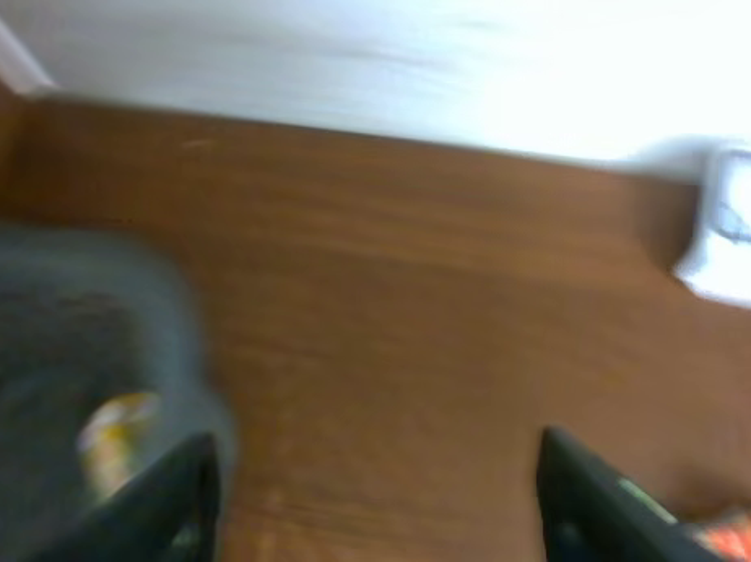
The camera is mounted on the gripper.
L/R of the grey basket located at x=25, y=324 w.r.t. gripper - Left
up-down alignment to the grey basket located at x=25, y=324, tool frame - Down by 136 mm
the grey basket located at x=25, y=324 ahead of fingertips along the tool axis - 263 mm
